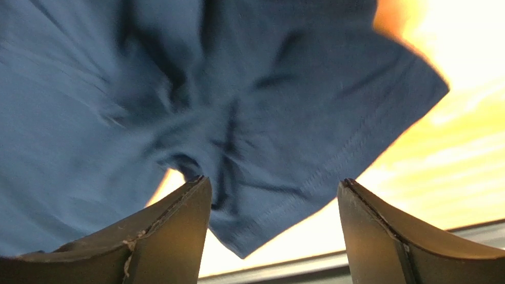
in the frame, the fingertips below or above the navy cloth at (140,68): below
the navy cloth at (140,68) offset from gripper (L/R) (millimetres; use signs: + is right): -75
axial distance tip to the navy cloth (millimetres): 70
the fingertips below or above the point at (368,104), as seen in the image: below
